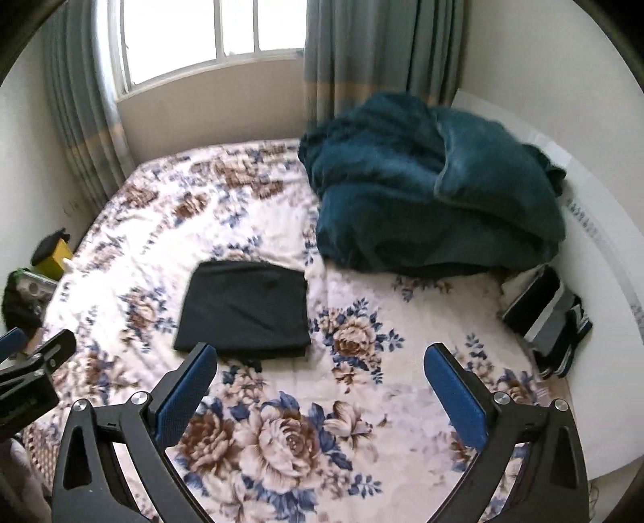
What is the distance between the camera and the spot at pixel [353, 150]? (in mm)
I'd estimate 777 millimetres.
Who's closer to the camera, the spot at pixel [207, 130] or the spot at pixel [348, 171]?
the spot at pixel [348, 171]
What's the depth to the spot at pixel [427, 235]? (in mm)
673 millimetres.
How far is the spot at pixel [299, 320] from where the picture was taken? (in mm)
687 millimetres or so.
